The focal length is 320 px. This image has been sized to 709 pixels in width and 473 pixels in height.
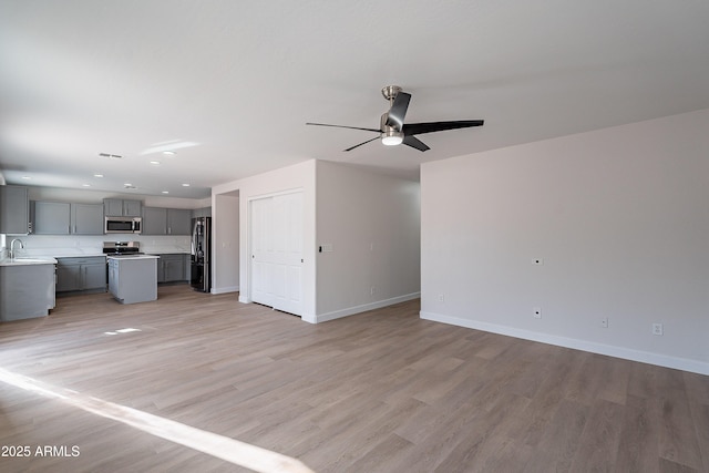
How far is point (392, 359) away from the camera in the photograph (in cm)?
344

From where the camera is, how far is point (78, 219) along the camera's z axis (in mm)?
7523

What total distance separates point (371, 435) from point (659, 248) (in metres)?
3.47

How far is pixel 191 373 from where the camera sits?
307 centimetres

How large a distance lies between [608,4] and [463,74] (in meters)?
0.85

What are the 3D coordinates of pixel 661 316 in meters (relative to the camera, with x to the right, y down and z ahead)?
(3.16, 0.82, 3.26)

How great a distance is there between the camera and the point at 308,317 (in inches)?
194

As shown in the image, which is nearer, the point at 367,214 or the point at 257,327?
the point at 257,327

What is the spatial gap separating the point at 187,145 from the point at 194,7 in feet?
9.21

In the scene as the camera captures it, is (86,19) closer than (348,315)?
Yes

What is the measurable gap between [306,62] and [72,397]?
325cm

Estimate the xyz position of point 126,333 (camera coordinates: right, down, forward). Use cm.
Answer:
(-311, 133, 433)

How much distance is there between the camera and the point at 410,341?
13.1 feet

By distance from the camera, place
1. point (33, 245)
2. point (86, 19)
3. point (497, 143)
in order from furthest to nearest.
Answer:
point (33, 245)
point (497, 143)
point (86, 19)

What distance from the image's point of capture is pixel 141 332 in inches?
172

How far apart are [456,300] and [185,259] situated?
297 inches

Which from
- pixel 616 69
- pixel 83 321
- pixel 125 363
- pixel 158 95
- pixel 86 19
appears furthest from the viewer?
pixel 83 321

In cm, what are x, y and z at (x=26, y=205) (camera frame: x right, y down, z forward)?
(-618, -58, 596)

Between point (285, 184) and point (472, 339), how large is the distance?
3.76 meters

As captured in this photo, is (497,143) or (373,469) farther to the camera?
(497,143)

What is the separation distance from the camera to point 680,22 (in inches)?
69.9

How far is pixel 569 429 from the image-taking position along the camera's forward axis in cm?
220

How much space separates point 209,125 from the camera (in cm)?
337
